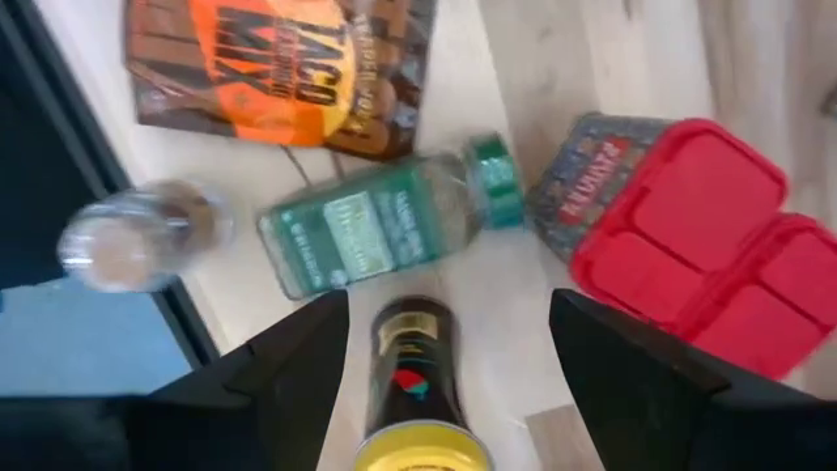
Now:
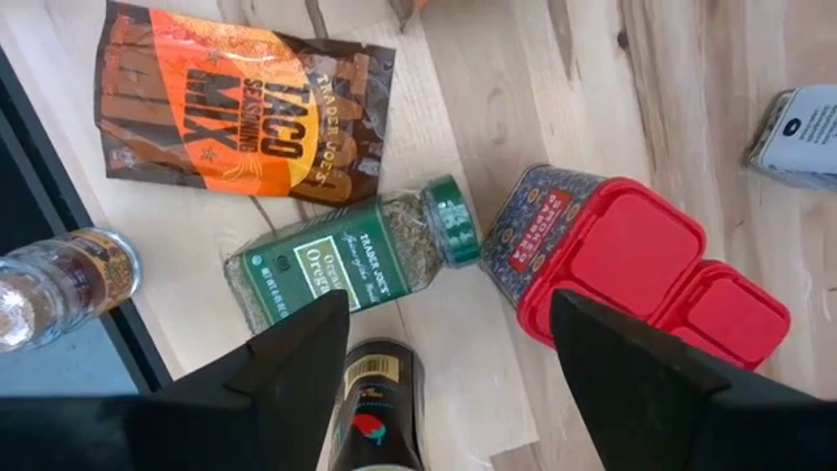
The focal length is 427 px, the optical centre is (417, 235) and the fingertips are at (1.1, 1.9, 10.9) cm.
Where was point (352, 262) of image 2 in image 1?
[386, 222]
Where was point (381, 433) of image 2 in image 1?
[423, 388]
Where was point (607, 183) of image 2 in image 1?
[678, 125]
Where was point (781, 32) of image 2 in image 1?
out of view
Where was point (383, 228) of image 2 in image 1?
[420, 187]
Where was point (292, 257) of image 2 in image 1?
[323, 213]
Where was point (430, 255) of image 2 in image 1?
[469, 216]
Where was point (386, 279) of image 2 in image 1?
[422, 239]
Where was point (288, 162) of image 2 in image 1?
[322, 110]
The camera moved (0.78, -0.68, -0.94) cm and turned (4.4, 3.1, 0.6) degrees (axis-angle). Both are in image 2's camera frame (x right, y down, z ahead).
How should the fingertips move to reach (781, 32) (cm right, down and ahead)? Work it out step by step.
Same point in image 1: out of view, so can't triangulate
Depth ≈ 21.3 cm
Right of the camera ≈ 18.4 cm
Down from the camera ≈ -10.3 cm
Offset = (right, down, depth) − fingertips = (18.4, -10.3, 21.3) − (1.1, 1.9, 10.9) = (17.3, -12.2, 10.4) cm
Would the fingertips close on that exact spot? no
